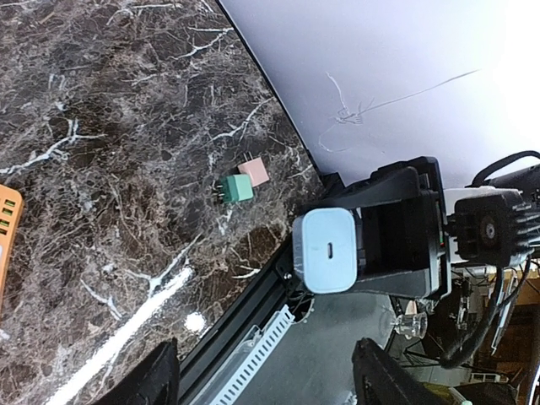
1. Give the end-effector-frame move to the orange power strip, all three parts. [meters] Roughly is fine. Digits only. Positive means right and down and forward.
-0.27, 0.00, 0.14
